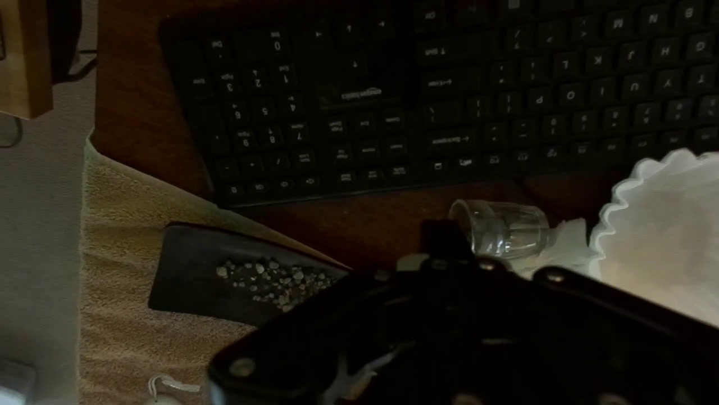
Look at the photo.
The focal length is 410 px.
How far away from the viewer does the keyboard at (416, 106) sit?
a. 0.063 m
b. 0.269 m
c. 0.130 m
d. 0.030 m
b

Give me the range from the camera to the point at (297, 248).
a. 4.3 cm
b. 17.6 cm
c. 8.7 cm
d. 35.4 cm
d

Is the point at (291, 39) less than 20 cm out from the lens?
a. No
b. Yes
a

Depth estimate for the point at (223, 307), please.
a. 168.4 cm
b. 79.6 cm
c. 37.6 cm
c

